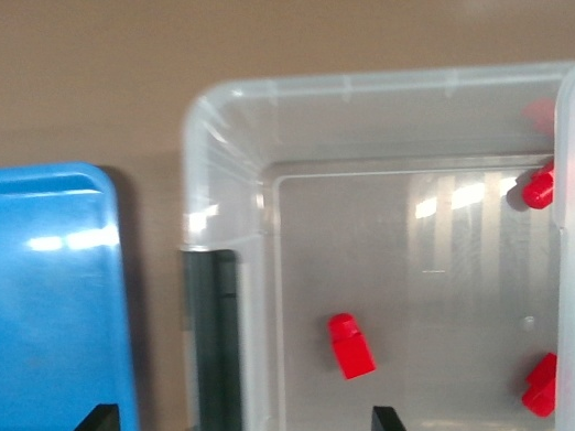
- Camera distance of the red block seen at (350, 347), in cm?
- 40cm, roughly.
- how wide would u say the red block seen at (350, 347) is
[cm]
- That'd be about 3cm.
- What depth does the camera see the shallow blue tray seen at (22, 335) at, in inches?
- Looks like 18in.
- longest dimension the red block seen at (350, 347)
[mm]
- 61mm, roughly.
